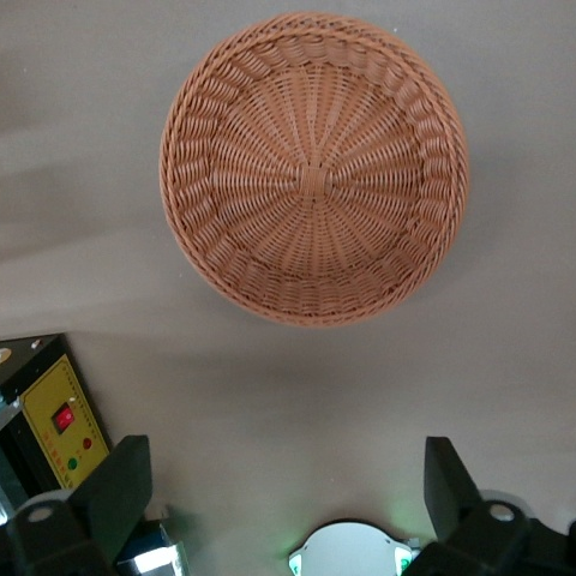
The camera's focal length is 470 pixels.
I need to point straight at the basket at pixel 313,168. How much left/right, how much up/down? Right 0.2 cm; up 12.7 cm
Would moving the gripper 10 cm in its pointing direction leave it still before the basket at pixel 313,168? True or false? True
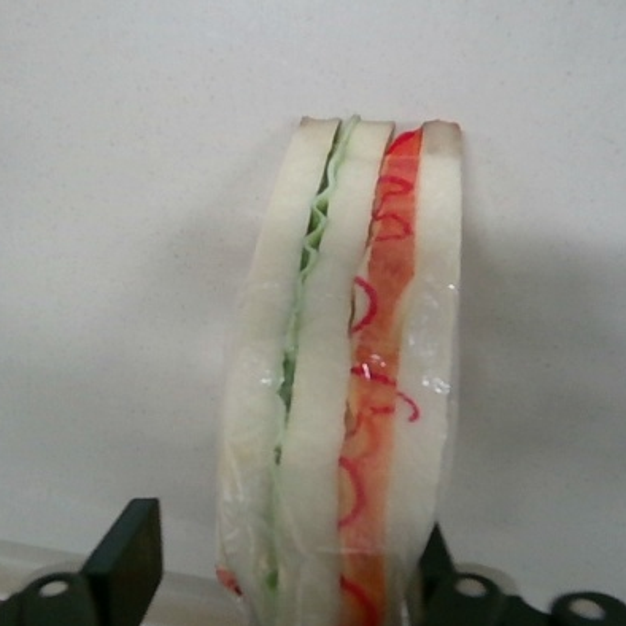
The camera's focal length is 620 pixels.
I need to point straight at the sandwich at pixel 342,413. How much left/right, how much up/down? Right 1.4 cm; up 4.0 cm
